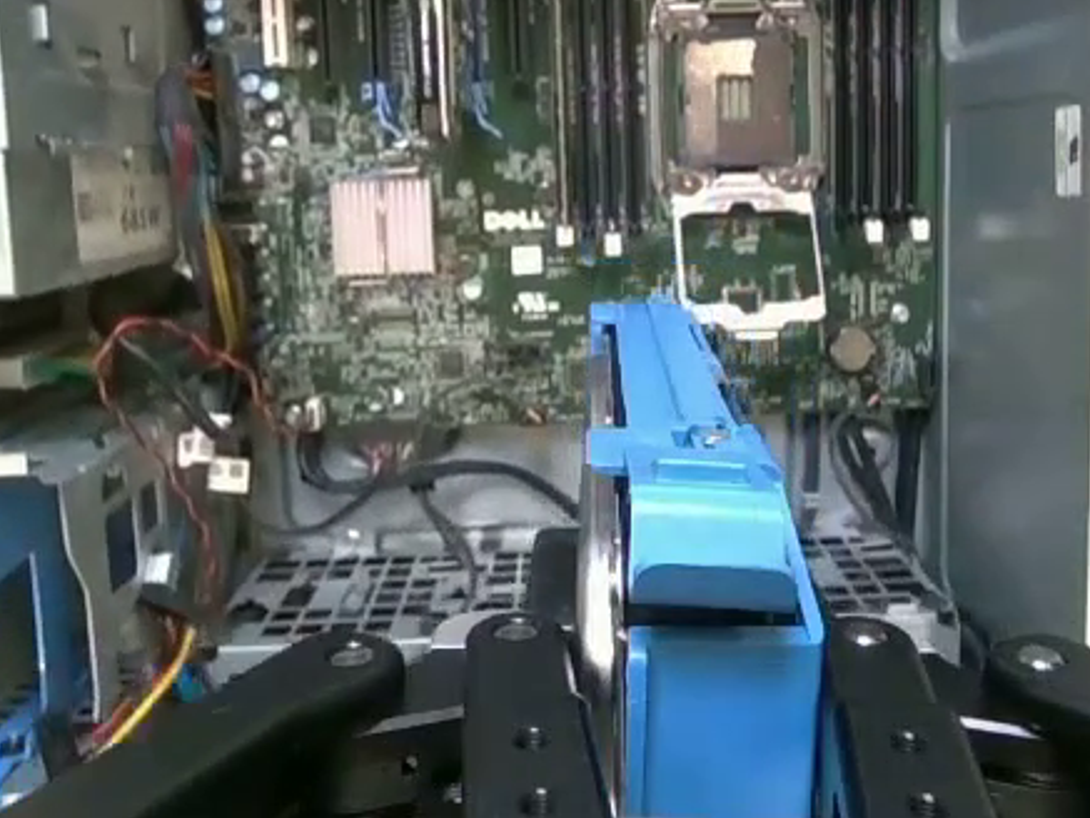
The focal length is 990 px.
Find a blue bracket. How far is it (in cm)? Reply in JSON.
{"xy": [722, 687], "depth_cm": 10.5}
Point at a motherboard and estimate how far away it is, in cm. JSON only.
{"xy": [572, 26], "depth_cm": 42.1}
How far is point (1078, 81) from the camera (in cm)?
31.9
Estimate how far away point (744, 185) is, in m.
0.43
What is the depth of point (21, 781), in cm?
32.8
